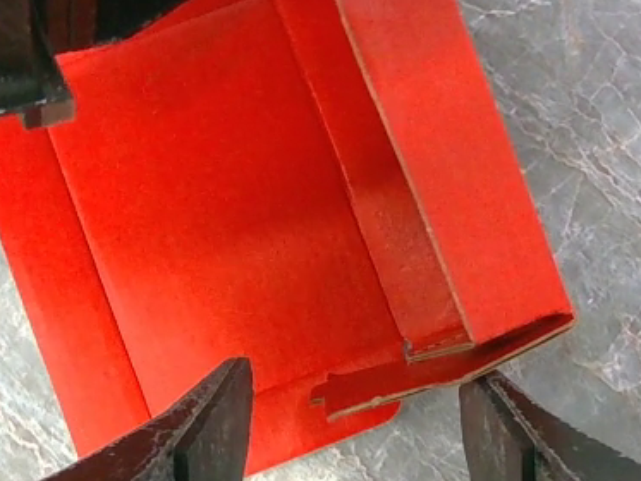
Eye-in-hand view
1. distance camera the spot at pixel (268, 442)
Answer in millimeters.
The camera is 202 millimeters from the spot at pixel (268, 442).
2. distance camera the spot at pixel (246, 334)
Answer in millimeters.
The camera is 206 millimeters from the spot at pixel (246, 334).
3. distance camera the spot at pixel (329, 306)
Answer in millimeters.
The camera is 205 millimeters from the spot at pixel (329, 306).
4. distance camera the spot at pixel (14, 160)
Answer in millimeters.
The camera is 214 millimeters from the spot at pixel (14, 160).
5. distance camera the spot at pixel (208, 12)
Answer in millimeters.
The camera is 217 millimeters from the spot at pixel (208, 12).
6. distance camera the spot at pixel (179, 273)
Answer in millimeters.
The camera is 209 millimeters from the spot at pixel (179, 273).
